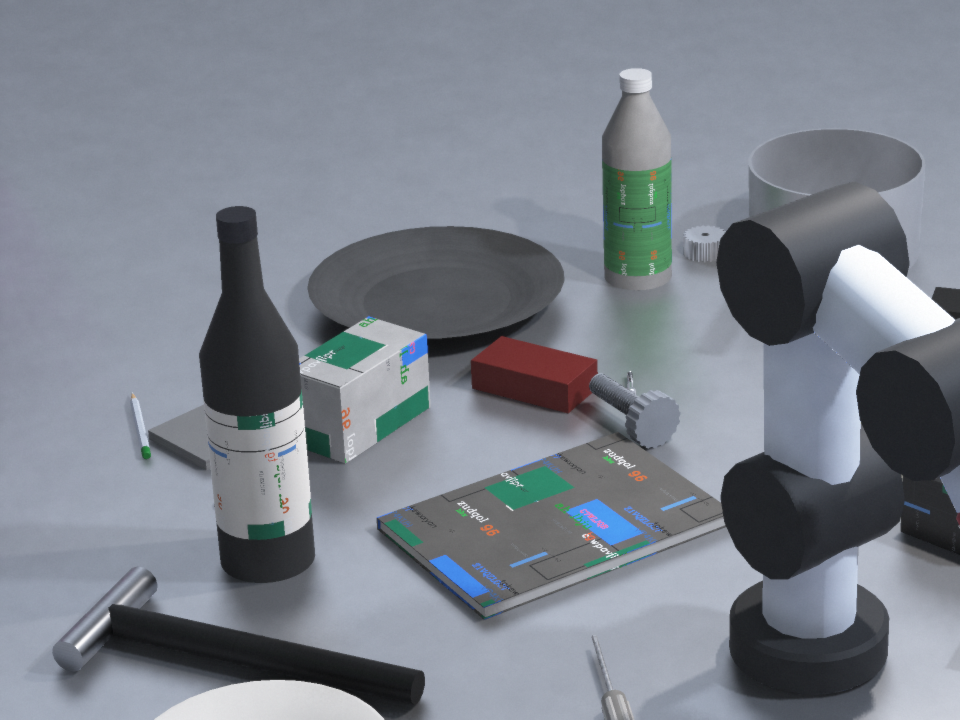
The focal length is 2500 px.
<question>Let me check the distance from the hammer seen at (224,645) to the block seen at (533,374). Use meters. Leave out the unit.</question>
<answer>0.46</answer>
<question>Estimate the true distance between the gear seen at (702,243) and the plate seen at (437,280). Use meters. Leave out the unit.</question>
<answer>0.26</answer>
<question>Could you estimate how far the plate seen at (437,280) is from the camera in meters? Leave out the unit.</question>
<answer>2.43</answer>
